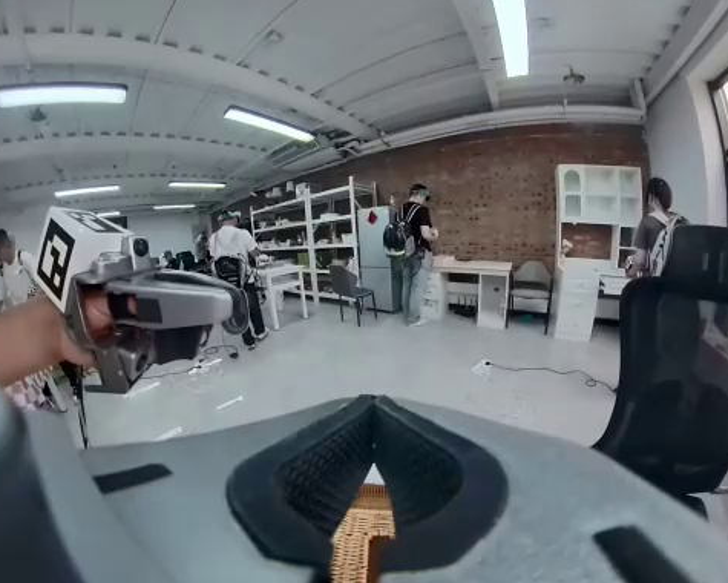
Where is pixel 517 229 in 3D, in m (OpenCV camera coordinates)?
(1.964, -0.787, 2.553)

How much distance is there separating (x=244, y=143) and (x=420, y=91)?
2.984m

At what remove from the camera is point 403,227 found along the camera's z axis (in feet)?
8.134

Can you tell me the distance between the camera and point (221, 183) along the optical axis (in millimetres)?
4308

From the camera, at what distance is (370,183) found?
143.33 inches

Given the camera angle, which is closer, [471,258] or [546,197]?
[546,197]

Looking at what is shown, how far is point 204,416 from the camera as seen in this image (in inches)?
55.50

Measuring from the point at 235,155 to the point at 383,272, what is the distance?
366.9 cm

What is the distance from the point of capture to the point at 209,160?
12.085 feet

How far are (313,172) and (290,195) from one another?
2.238 feet

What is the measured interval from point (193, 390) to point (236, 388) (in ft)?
1.355

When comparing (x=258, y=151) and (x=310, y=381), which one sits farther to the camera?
(x=258, y=151)

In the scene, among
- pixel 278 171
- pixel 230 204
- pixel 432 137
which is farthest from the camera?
pixel 230 204

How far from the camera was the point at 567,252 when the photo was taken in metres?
2.186

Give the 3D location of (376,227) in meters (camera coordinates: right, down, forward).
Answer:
(0.168, -0.890, 3.142)

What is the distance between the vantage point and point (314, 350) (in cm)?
242.1

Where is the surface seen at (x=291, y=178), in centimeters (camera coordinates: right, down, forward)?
(-160.5, -246.3, 465.9)

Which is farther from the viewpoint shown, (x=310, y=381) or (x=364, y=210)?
(x=364, y=210)

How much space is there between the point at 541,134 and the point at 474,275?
6.777 feet

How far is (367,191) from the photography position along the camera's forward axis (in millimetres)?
3527

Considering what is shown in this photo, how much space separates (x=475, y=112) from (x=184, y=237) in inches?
273.68

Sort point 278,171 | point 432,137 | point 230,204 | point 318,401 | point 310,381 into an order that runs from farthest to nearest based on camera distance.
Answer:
point 230,204
point 278,171
point 432,137
point 310,381
point 318,401

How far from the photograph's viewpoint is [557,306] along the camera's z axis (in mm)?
2020
